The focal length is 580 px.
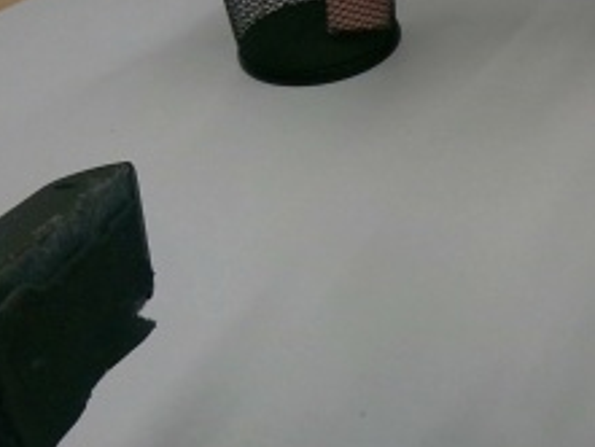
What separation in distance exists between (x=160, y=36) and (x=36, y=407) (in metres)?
0.305

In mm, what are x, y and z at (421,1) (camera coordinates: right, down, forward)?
(70, -125, 318)

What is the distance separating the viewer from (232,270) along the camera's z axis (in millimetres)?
195

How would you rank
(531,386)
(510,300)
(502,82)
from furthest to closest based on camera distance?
1. (502,82)
2. (510,300)
3. (531,386)

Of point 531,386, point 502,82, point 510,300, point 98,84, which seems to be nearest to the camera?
point 531,386

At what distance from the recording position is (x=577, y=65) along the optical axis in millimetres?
244

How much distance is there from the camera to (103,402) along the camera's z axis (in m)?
0.168

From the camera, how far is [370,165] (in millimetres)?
221

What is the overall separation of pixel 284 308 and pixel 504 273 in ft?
0.221

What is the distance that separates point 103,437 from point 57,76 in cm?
22.9

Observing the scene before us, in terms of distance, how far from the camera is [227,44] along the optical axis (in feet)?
1.055

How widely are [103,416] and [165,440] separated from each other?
0.81 inches

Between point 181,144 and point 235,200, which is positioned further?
point 181,144

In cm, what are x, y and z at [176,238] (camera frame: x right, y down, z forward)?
(-4.1, 0.5, 21.2)

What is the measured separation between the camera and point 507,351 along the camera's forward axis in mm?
150

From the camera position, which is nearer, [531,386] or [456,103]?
[531,386]

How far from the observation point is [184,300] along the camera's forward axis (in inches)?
7.45

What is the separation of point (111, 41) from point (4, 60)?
0.063 m

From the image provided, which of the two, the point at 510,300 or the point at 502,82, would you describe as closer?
the point at 510,300

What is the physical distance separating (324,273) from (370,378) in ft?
0.136

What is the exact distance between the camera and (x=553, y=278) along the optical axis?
0.540 feet

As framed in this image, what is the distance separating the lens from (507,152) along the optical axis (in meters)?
0.210

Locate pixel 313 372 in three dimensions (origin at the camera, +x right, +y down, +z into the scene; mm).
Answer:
(5, 40, 159)
